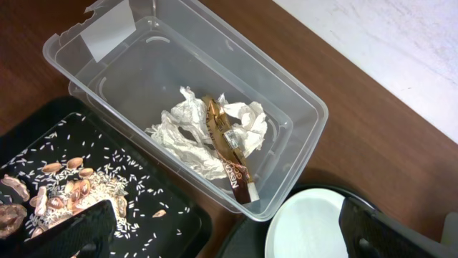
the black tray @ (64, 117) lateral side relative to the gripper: left
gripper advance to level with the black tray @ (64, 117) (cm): 23.0
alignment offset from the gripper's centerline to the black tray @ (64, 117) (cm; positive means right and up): (-23.4, -5.7)
